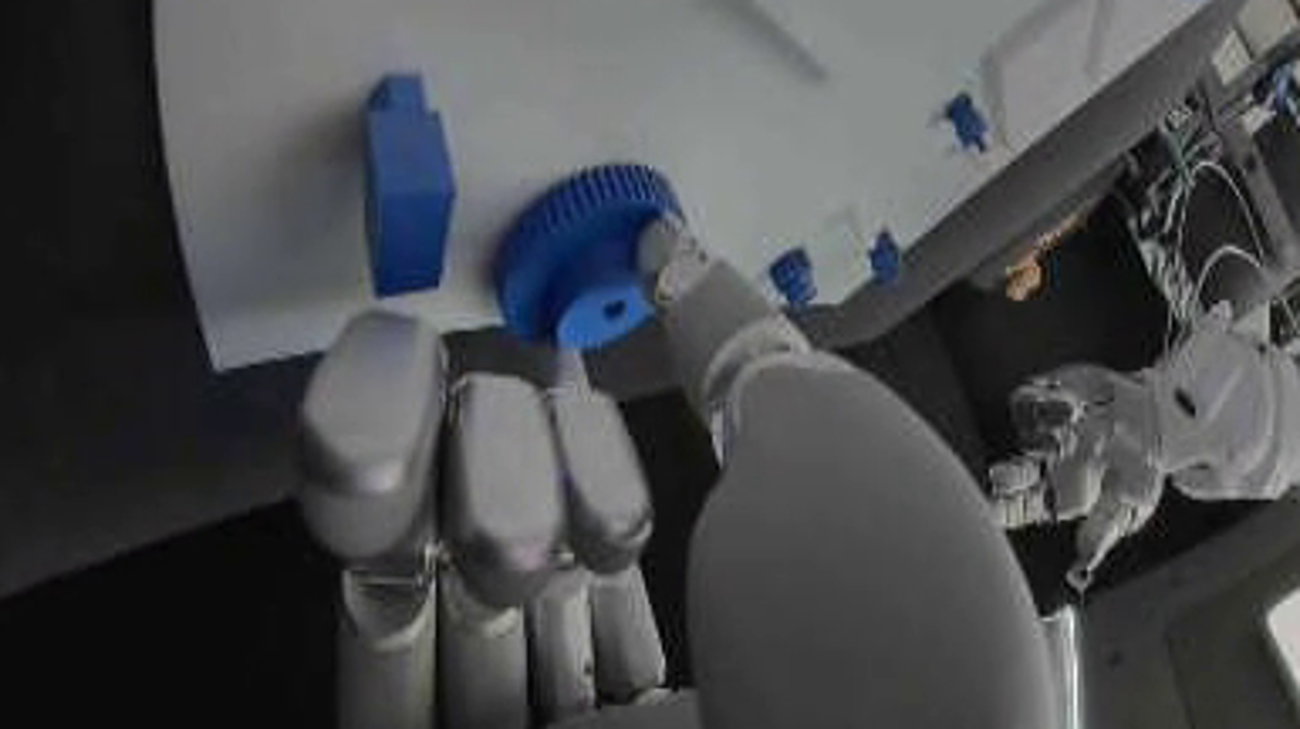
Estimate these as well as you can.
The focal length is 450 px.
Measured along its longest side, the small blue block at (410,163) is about three centimetres.
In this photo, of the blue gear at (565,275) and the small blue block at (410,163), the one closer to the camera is the small blue block.
